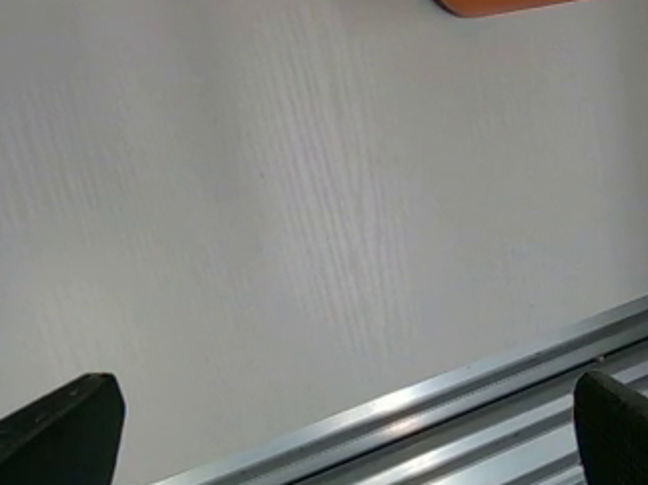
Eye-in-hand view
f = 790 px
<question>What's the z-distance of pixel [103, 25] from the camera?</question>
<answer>About 33.0 cm.</answer>
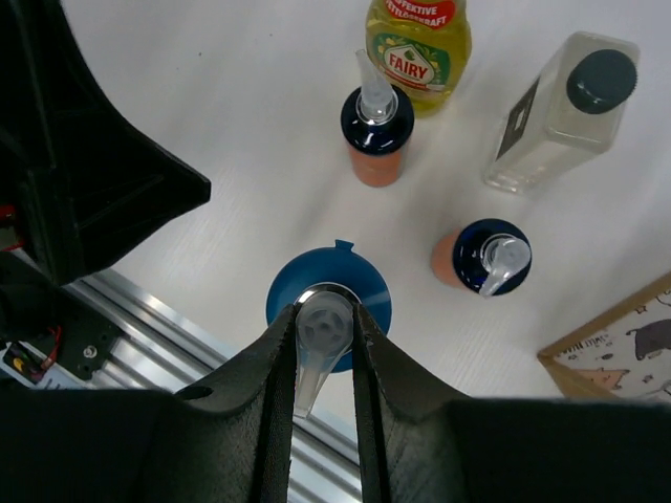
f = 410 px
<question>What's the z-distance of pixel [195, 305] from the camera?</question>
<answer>About 45.0 cm.</answer>
